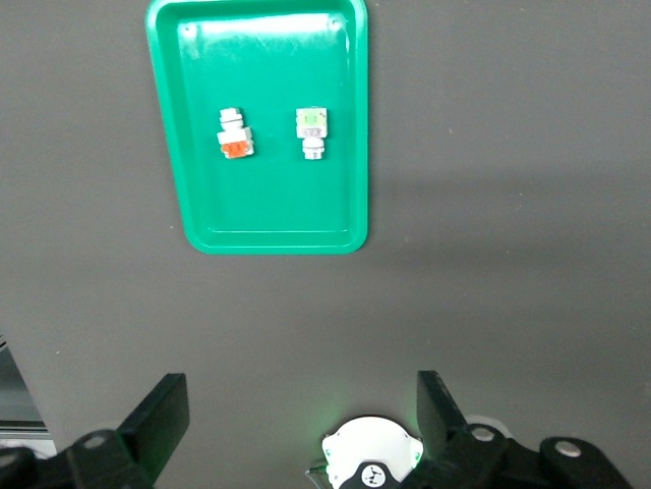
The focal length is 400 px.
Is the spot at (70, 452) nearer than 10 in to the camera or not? Yes
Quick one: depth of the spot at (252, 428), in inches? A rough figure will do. 30 in
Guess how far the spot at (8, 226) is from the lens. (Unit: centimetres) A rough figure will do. 63 cm
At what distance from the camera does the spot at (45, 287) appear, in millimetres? 671 mm
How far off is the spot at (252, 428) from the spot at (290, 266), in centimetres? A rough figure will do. 37 cm
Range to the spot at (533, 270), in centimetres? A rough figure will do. 58 cm
